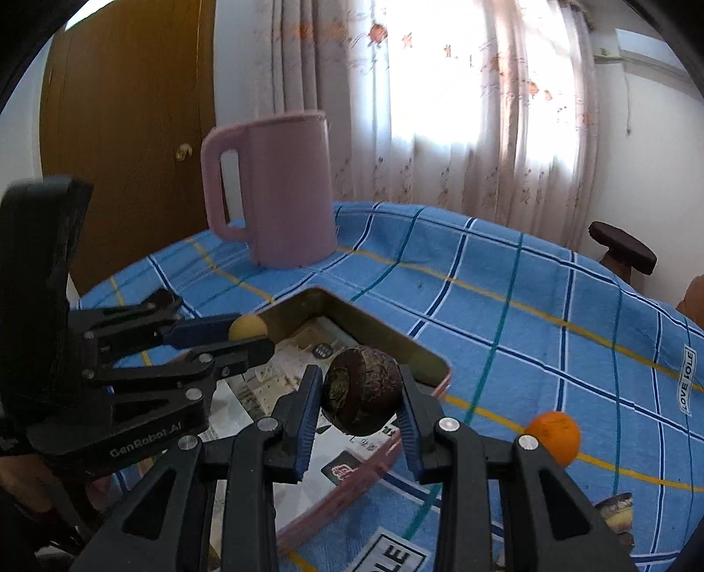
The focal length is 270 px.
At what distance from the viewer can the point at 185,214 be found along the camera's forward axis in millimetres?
838

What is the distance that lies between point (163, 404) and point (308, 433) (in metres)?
0.06

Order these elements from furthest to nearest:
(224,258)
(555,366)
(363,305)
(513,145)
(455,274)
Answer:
(513,145) > (224,258) > (455,274) > (363,305) > (555,366)

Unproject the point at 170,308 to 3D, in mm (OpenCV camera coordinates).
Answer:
(-233, 7, 283)

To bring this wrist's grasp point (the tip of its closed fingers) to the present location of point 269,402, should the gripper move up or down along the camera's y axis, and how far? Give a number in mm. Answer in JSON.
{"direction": "down", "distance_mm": 41}

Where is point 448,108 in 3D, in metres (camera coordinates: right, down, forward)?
(0.403, -0.836, 0.892)

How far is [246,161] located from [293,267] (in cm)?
16.3

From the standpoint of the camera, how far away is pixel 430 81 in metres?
0.79

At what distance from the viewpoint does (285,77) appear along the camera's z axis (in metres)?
0.63

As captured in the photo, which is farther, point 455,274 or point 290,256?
point 290,256

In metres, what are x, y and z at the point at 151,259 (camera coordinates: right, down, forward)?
(-0.341, -0.072, 0.353)

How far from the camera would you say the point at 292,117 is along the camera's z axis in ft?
0.87

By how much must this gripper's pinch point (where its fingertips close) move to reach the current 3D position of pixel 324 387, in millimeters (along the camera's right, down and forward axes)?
(-14, 0, -18)

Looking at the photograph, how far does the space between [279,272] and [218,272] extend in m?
0.10

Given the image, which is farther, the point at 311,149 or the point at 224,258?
the point at 224,258

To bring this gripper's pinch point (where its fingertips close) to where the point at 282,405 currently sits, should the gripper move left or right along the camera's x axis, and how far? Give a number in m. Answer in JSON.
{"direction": "left", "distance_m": 0.028}

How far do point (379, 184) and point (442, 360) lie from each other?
0.95 metres

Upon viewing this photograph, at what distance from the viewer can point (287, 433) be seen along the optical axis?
0.07 metres

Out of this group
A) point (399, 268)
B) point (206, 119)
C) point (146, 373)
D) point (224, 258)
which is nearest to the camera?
point (146, 373)

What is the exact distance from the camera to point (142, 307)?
0.454ft

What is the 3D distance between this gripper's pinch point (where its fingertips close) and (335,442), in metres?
0.07

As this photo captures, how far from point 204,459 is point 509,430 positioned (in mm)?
194

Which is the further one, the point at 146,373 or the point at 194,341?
the point at 194,341

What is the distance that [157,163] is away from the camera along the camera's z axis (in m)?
0.67

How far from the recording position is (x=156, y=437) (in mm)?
67

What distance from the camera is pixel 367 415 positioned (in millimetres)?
91

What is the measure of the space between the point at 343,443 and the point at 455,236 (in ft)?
0.95
